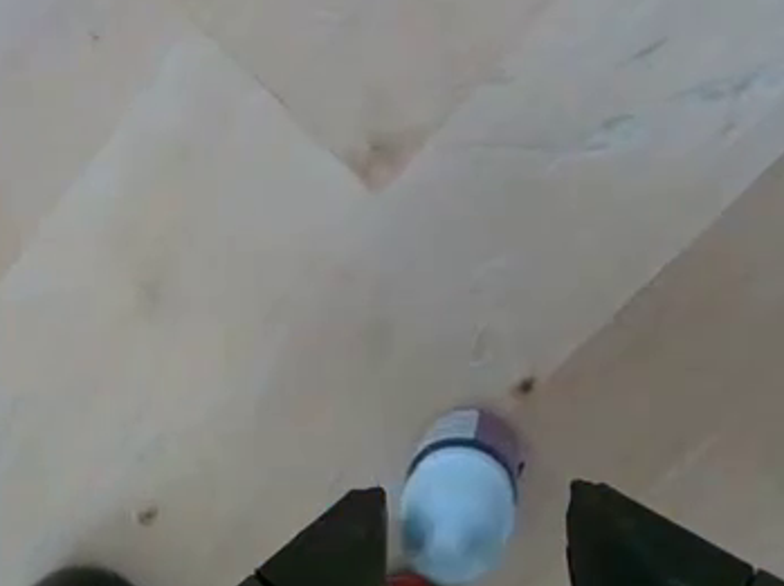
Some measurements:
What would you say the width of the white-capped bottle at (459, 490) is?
Maybe 1.8 centimeters.

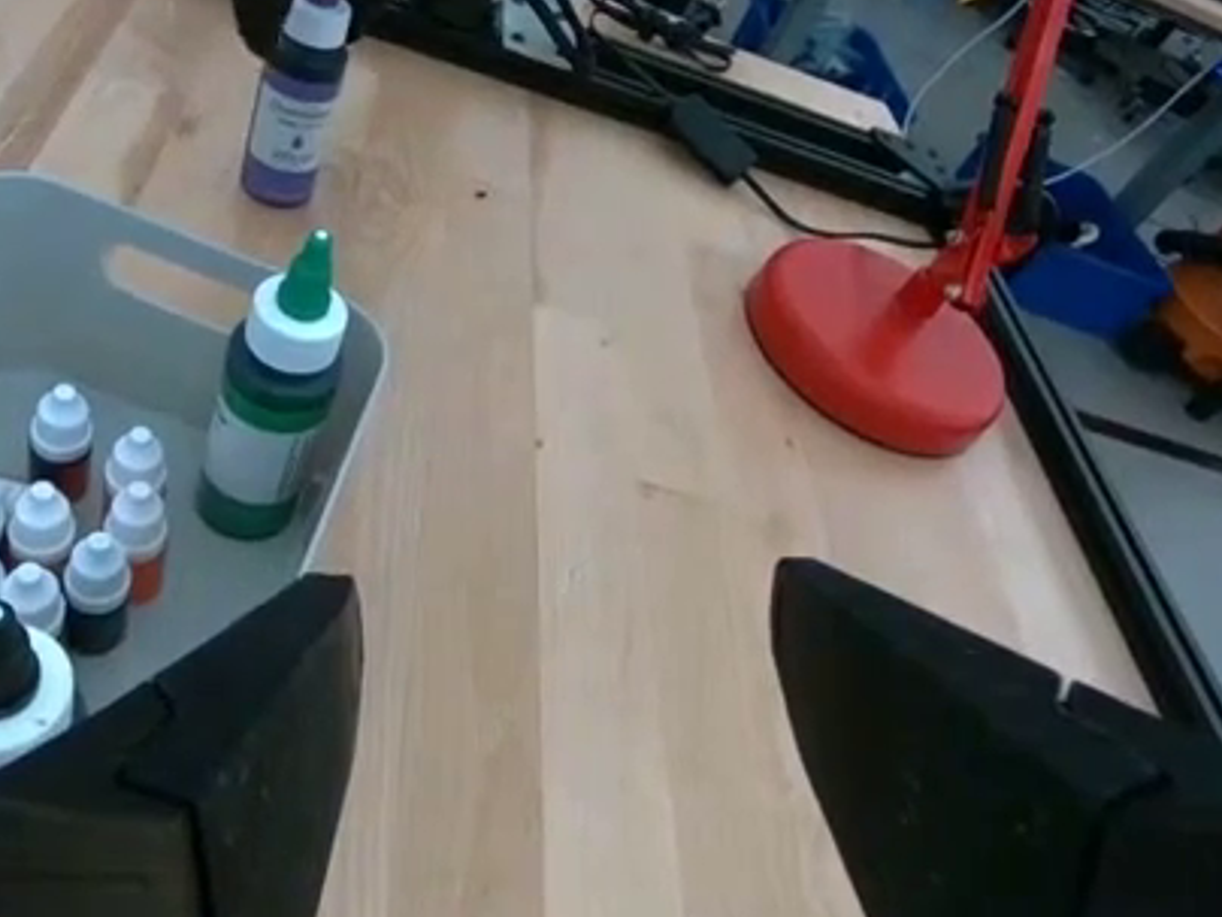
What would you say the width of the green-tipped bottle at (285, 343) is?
Maybe 3.3 centimeters.

